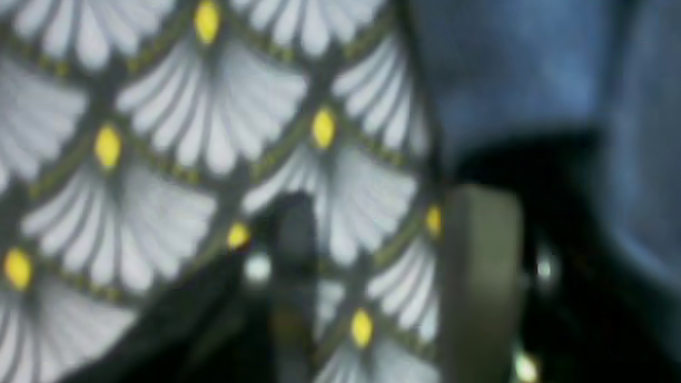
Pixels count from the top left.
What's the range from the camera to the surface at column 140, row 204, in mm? Estimated at 110 millimetres.
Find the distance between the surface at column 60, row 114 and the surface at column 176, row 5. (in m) Somewhere around 0.027 metres.
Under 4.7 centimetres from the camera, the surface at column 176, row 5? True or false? False.
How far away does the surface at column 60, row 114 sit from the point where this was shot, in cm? Depth: 10.8 centimetres.
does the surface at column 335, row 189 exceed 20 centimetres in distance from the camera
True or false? False.
